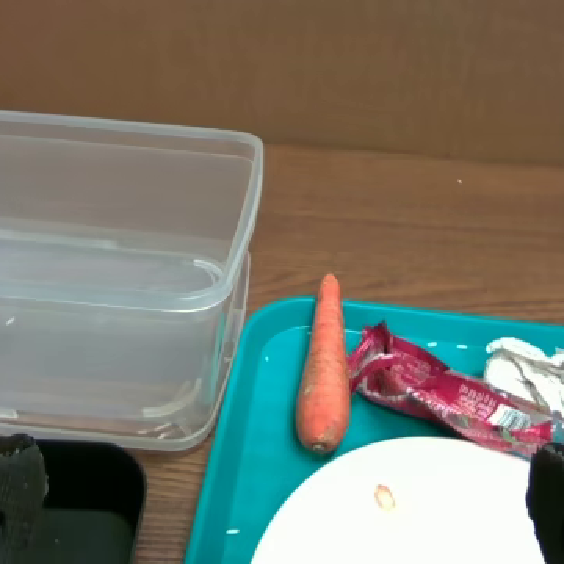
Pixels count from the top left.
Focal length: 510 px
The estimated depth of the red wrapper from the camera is 11.4 inches.
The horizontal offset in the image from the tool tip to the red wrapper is 2.6 inches to the right.
